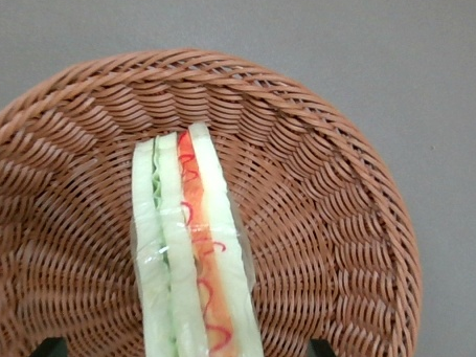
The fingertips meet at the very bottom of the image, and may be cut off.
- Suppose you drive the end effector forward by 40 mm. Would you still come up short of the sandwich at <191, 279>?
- No
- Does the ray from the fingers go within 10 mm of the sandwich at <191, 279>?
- No
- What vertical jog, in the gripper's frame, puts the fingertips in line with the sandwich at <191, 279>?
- 22 mm up
